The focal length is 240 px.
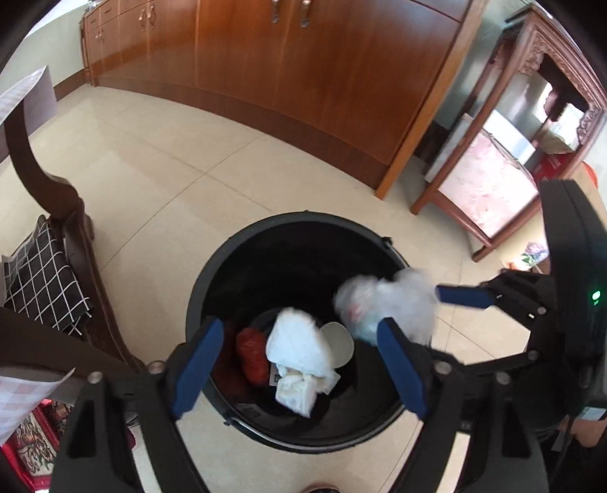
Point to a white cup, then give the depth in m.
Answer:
(340,344), 0.353 m

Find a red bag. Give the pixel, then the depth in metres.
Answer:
[252, 352], 0.331 metres

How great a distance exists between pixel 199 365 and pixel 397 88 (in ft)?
1.972

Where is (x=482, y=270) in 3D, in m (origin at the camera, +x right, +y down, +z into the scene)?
(0.619, 0.072, 0.634)

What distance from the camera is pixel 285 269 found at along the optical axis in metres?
0.332

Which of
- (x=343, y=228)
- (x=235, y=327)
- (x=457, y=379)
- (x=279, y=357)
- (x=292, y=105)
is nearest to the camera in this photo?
(x=457, y=379)

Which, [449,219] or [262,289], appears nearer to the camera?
[262,289]

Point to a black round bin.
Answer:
(304, 217)

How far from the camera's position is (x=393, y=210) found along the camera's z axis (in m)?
0.665

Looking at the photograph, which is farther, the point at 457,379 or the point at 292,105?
the point at 292,105

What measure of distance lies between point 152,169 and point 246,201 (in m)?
0.333

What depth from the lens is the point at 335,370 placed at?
33.3 centimetres

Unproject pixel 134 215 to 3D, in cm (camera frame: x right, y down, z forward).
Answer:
(-42.9, -8.5, 48.4)

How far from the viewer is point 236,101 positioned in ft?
2.234

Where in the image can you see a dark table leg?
(36, 169)

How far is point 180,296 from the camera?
0.413 m

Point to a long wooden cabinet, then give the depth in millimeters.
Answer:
(304, 73), 506 millimeters

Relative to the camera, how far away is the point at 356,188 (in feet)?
2.230

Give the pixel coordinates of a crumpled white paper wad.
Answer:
(300, 356)

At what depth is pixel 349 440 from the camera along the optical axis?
142mm

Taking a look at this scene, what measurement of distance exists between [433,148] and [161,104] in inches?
48.87

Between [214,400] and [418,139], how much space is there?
2.050ft

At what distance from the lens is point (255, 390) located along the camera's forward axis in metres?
0.299
